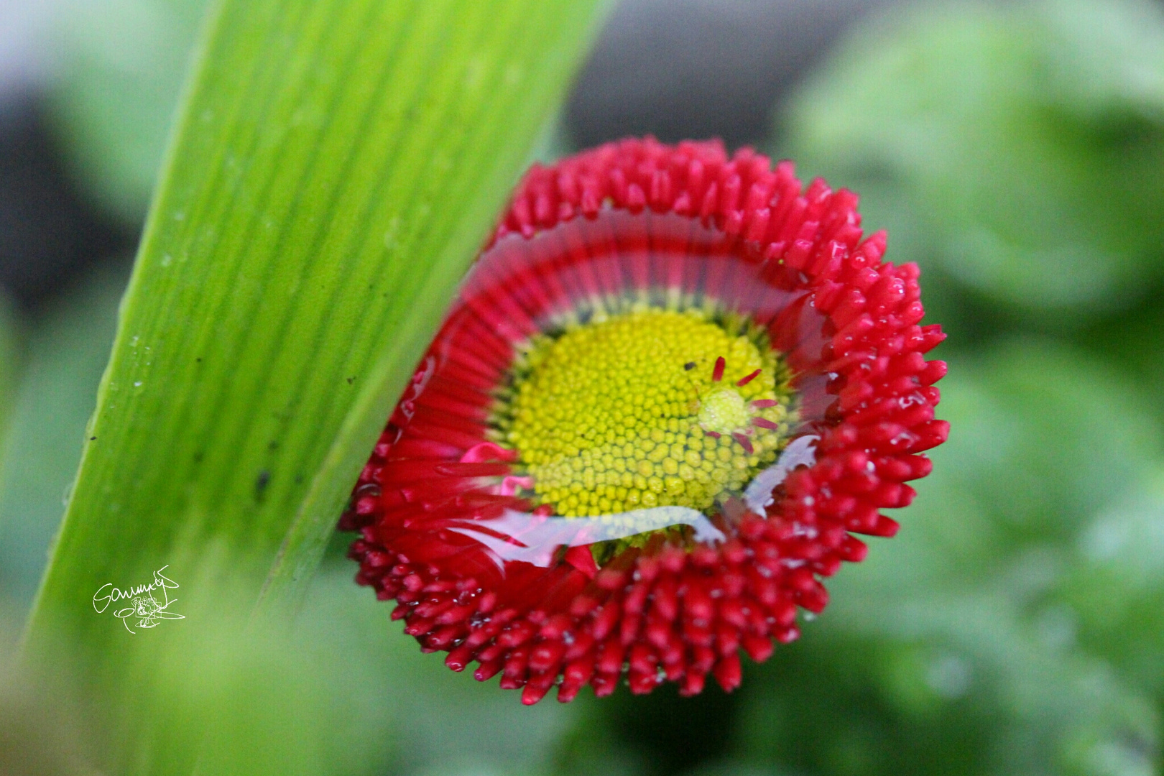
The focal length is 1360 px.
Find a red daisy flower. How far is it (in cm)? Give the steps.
Position in the image: (649, 422)
Edge pixels: (420, 641), (858, 223)
Apparent span = sqrt((858 - 420)**2 + (641 - 223)**2) = 605 px
True span ~ 2.8 cm
Distance from the camera = focal length * true span / apparent span = 1360 * 2.8 / 605 = 6.3 cm
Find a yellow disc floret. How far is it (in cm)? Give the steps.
Position in the image: (645, 413)
Edge pixels: (499, 430), (790, 394)
Apparent span = sqrt((790 - 499)**2 + (430 - 394)**2) = 293 px
True span ~ 1.4 cm
Distance from the camera = focal length * true span / apparent span = 1360 * 1.4 / 293 = 6.5 cm
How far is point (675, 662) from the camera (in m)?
0.057
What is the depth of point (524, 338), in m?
0.070
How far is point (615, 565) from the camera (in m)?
0.060
